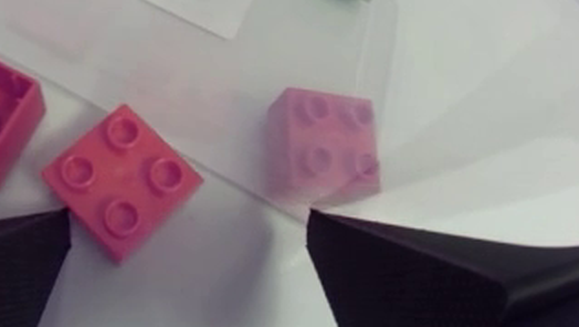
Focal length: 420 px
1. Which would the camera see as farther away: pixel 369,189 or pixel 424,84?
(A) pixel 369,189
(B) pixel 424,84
B
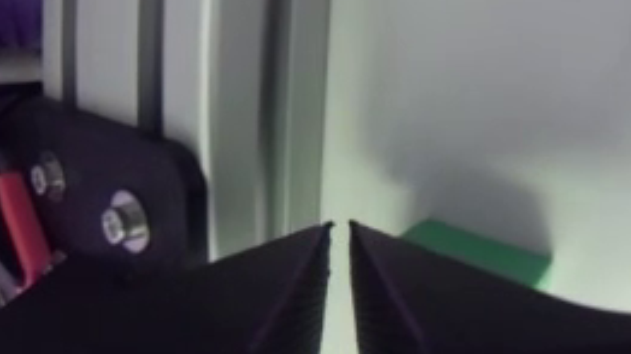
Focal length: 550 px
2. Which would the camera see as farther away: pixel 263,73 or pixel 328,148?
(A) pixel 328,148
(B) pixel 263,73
A
